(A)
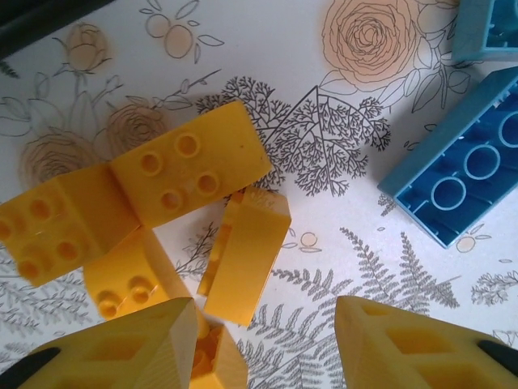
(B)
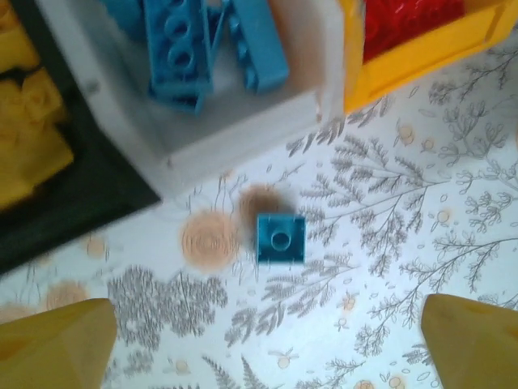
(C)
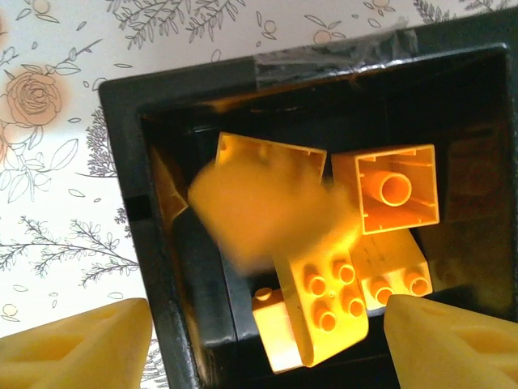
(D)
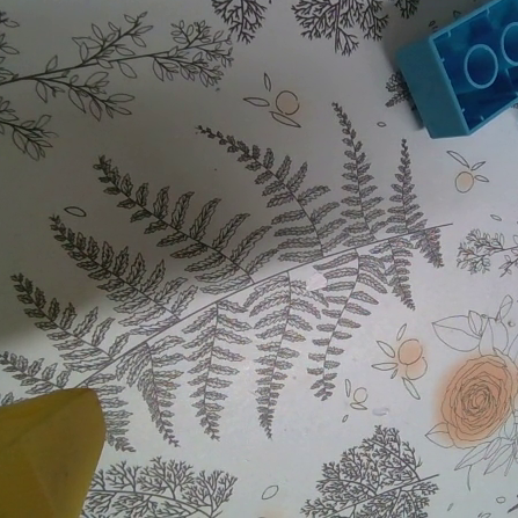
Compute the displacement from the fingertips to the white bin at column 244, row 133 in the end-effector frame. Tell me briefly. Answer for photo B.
Head 1.2 cm left, 2.5 cm up and 10.7 cm forward.
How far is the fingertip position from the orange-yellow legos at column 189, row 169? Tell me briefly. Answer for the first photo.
Approximately 5.9 cm.
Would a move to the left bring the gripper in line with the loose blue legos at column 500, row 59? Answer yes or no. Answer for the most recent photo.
no
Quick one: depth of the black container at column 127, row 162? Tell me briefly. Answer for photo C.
Maybe 8.6 cm.
